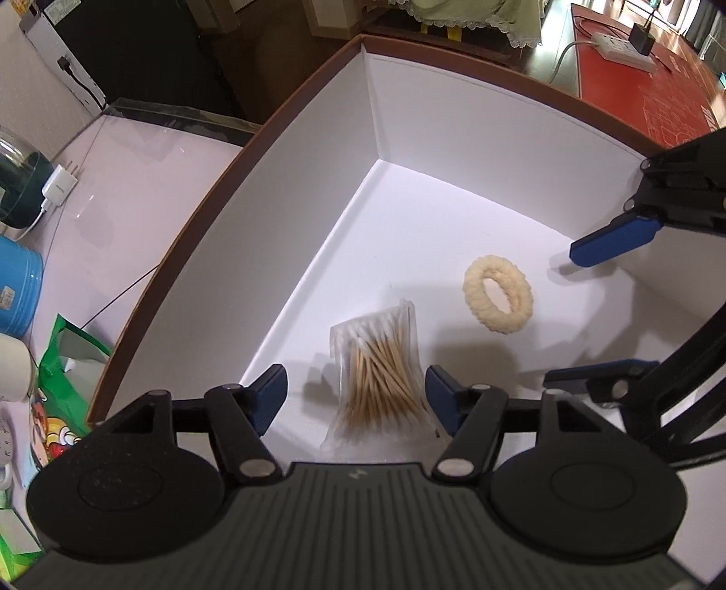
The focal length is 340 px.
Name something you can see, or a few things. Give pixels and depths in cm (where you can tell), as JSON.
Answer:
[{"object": "pale counter", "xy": [127, 191], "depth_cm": 31.1}, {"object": "cream knitted ring", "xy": [497, 295]}, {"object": "power strip", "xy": [622, 47]}, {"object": "green snack bag", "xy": [68, 376]}, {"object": "red mat", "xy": [644, 86]}, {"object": "white charger", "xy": [56, 186]}]

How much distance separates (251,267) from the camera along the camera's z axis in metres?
0.173

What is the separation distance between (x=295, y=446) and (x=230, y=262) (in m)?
0.122

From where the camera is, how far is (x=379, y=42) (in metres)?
0.156

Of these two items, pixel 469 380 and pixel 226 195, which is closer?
pixel 226 195

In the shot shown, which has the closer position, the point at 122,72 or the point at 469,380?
the point at 469,380

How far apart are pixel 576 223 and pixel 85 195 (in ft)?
1.764

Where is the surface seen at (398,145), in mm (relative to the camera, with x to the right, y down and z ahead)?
(31, -107, 235)

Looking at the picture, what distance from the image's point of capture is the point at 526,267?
21.7 centimetres

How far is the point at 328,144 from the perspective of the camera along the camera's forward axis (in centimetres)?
18.5

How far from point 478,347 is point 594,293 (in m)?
0.102

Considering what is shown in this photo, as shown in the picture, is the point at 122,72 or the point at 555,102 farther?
the point at 122,72

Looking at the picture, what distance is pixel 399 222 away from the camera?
24.0 centimetres

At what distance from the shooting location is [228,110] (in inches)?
32.21

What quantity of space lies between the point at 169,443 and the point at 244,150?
11.8 cm

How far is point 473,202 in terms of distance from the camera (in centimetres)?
23.8

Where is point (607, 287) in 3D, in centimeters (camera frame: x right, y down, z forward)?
(18.7, -0.1, 20.1)

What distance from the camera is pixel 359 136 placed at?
0.703 ft
